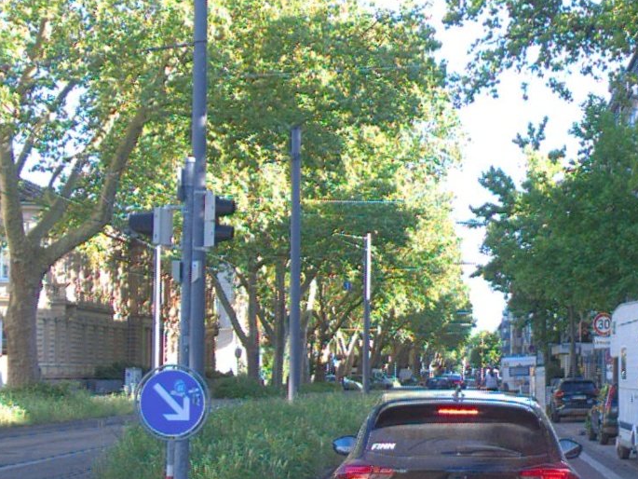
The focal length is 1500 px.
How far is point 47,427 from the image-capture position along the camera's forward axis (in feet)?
133

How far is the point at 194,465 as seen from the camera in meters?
19.0

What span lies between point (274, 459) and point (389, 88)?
28.1 m

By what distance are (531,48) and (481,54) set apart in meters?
0.78

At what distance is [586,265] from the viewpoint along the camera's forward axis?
41.2 meters

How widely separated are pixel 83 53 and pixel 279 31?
206 inches

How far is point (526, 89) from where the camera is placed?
72.6 ft

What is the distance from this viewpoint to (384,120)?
45.3 metres

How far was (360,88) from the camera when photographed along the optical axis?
46.0 meters

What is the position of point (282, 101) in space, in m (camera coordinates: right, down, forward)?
(-1.03, -3.90, 45.41)

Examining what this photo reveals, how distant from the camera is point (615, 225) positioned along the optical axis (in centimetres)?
4216

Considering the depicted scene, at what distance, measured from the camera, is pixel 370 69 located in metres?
46.0

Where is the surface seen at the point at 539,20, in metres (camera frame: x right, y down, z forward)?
(3.28, -3.11, 22.37)

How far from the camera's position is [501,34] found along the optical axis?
22.1 meters

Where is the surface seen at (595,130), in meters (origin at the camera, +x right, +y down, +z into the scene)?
(7.93, -2.98, 42.87)

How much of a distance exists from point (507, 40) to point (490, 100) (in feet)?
7.53
